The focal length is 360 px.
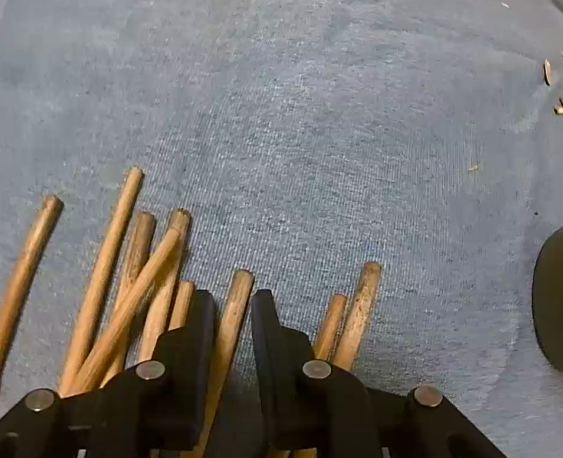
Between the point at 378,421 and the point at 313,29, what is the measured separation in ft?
0.611

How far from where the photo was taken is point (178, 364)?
84 millimetres

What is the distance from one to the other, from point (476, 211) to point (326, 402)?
0.126 metres

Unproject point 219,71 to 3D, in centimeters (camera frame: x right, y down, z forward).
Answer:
(-2.9, -7.8, 16.5)

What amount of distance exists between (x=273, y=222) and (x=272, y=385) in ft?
0.253

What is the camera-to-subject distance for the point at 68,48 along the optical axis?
164 millimetres

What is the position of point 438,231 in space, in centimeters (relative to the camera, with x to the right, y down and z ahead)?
(7.1, 0.2, 15.2)

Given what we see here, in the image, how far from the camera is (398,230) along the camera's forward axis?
150 millimetres

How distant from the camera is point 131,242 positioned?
13.5 centimetres

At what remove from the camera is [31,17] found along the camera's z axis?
0.172 meters

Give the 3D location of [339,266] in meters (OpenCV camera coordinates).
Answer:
(0.023, 0.015, 0.143)

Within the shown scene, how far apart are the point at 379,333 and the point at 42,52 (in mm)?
234

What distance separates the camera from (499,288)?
0.481ft

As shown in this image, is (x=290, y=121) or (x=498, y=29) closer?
(x=290, y=121)

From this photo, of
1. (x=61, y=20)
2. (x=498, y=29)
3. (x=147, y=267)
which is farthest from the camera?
(x=498, y=29)

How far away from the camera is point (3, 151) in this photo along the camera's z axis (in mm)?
143

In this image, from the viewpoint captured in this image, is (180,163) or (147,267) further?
(180,163)

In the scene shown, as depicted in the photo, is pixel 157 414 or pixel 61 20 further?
pixel 61 20

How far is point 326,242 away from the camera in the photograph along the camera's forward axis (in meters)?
0.146

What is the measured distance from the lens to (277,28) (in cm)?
17.7

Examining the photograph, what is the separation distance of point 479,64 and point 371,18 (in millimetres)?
74

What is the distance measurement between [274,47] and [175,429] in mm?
174

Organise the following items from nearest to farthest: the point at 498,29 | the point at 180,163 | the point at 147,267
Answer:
the point at 147,267
the point at 180,163
the point at 498,29
